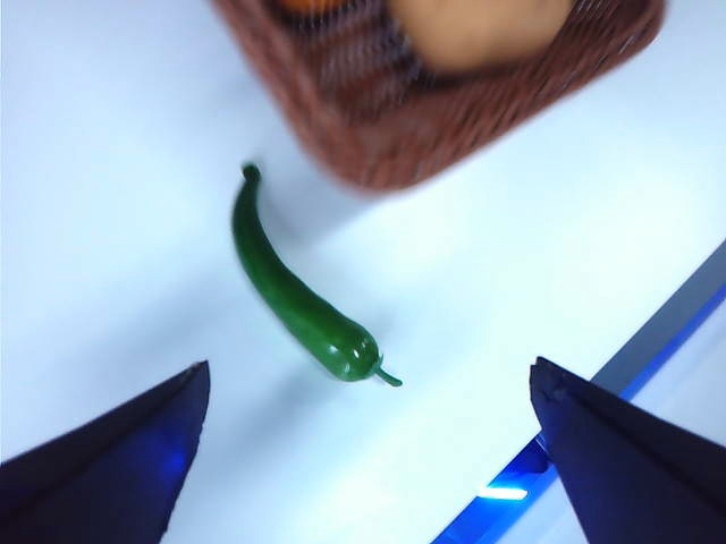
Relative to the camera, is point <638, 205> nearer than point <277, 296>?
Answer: no
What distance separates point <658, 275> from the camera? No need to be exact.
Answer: 14 inches
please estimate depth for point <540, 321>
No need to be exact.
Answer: 14 inches
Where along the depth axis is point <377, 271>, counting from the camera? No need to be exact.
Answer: 13 inches
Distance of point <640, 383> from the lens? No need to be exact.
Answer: 14 inches
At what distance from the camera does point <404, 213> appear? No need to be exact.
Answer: 14 inches
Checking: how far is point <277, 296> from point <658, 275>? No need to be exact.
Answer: 10 inches
